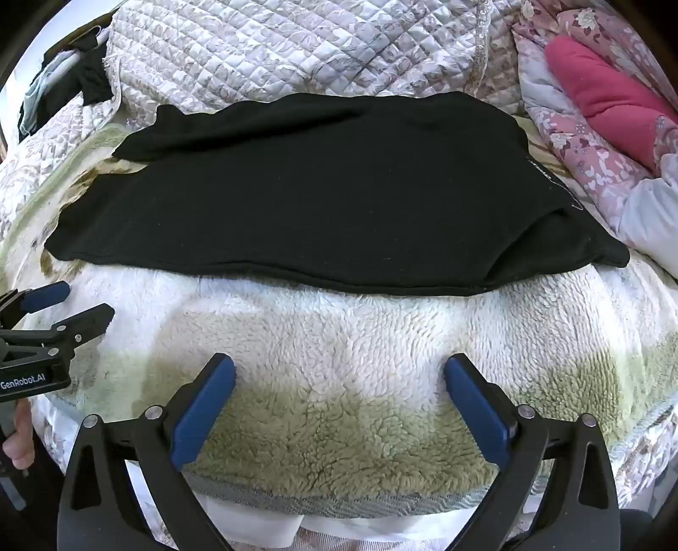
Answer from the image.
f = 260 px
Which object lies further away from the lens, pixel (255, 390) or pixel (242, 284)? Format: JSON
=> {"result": "pixel (242, 284)"}
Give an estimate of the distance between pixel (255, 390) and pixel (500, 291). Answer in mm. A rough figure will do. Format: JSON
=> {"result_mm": 134}
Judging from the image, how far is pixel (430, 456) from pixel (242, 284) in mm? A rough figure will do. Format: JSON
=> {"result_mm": 121}
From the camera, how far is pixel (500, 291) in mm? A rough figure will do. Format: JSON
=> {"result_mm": 125}
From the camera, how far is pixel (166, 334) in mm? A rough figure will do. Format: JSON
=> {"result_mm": 115}
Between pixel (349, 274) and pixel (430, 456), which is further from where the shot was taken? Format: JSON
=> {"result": "pixel (349, 274)"}
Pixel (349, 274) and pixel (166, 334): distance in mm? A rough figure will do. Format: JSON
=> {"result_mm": 101}
